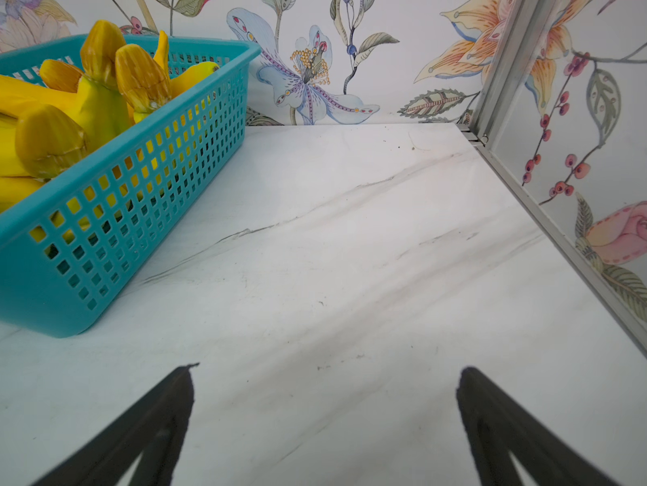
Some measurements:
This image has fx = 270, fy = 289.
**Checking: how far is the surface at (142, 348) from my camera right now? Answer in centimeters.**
Estimated at 18.9 cm.

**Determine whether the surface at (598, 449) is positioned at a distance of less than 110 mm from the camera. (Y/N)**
N.

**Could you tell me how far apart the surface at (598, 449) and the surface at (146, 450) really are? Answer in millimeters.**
~224 mm

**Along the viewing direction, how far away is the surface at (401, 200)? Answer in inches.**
Maybe 11.7 in.

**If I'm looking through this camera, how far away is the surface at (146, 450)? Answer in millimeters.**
Around 82 mm.

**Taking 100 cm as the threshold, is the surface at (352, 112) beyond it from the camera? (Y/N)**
N.

